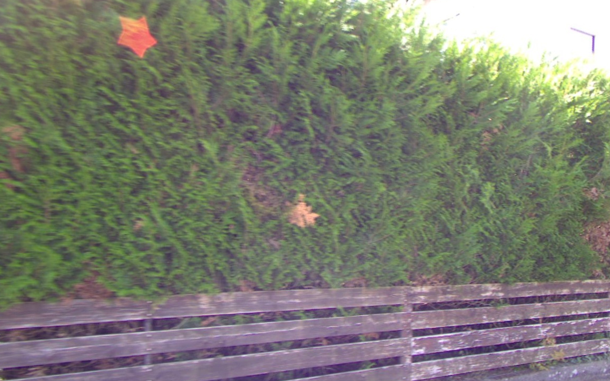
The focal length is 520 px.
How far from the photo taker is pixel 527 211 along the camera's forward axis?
470 centimetres

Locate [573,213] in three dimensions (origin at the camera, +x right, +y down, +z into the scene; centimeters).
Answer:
(260, 22, 506)

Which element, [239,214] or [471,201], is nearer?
[239,214]

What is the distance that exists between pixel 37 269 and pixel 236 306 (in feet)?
4.12

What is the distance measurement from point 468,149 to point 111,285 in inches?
122

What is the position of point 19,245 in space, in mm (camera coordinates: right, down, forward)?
(-1489, 277, 2676)

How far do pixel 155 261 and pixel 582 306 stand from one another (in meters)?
4.50

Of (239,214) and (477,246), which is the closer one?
(239,214)

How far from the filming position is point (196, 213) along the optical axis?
3.23m

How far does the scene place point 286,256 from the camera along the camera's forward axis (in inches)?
143

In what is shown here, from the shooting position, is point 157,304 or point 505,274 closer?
point 157,304

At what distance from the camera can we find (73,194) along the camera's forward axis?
2855 mm

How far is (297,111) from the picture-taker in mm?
3486

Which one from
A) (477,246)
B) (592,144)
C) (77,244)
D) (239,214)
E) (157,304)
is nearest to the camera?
(77,244)

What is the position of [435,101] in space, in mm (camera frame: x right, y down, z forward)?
(1024, -666, 4157)

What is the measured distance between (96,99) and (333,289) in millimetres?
2041

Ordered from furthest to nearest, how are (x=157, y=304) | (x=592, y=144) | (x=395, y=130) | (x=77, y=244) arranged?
(x=592, y=144) > (x=395, y=130) > (x=157, y=304) > (x=77, y=244)

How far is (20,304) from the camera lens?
9.63ft

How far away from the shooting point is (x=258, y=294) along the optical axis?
138 inches

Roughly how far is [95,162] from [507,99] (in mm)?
3388

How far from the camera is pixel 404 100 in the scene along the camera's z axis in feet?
13.3

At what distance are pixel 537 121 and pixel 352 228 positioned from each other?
6.82 ft

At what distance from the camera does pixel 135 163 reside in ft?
10.0
